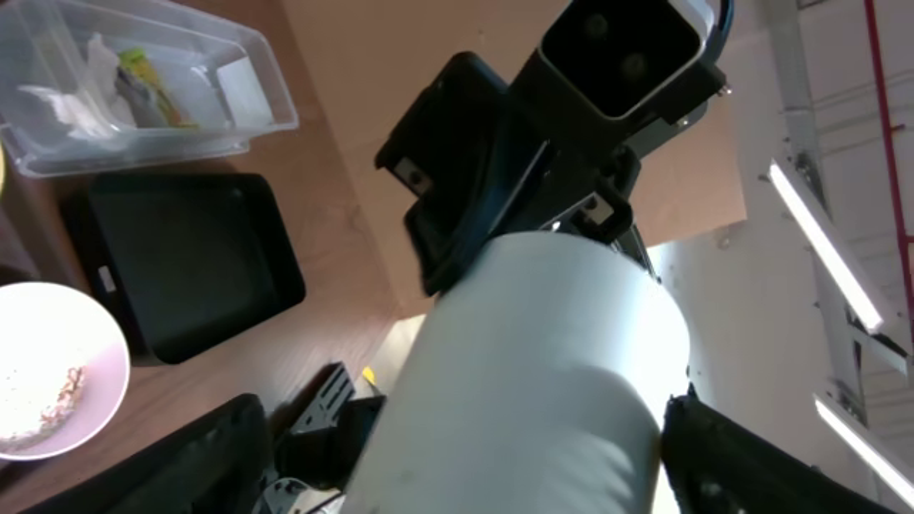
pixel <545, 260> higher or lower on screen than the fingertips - Higher.
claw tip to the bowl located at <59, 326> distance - 0.401 m.
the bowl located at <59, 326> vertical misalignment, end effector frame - 0.130 m down.
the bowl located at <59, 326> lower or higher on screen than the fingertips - Higher.
